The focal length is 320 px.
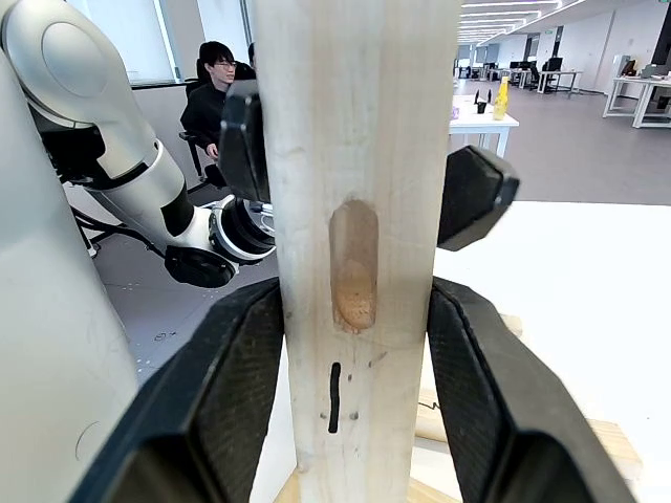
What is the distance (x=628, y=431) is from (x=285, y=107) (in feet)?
1.119

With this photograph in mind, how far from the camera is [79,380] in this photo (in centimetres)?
16.6

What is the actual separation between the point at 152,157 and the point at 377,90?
0.885 feet

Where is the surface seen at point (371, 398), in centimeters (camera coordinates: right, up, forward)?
(0.7, -3.9, 9.3)

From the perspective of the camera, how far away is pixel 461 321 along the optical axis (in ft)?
0.227

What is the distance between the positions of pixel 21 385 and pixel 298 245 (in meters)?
0.159

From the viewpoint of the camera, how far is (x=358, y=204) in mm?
73

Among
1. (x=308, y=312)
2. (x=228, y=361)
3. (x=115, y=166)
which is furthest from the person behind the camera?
(x=115, y=166)

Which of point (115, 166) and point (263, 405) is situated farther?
point (115, 166)

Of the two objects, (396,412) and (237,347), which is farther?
(396,412)

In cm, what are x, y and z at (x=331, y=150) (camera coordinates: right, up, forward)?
(-0.4, 2.6, 7.0)

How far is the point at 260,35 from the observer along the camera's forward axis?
6.7cm

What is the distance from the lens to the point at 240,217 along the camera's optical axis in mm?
304

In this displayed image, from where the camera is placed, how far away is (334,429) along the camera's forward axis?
0.099 meters

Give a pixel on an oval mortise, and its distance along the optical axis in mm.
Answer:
(352, 263), 78 mm

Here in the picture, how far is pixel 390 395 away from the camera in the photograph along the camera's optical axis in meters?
0.093

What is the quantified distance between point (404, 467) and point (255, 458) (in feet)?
0.190

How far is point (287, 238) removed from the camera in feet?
0.258
